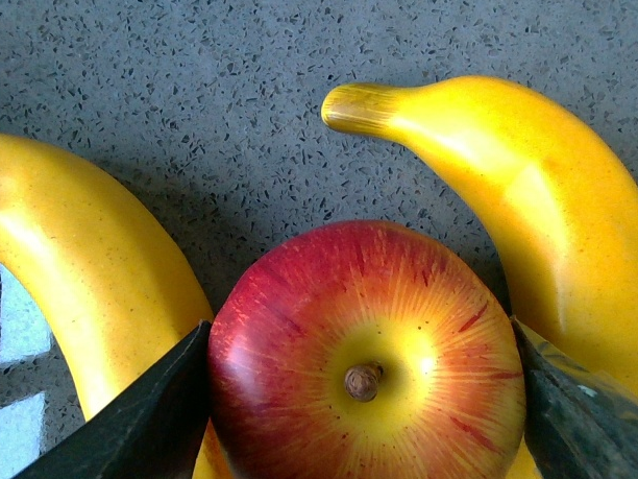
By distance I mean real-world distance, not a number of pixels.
Can you estimate how far point (512, 165) is from point (176, 408)?
10.5cm
Is point (176, 408) set back farther from the camera than point (538, 183)? Answer yes or no.
No
Can you measure point (209, 214) to point (243, 172)?
1.9cm
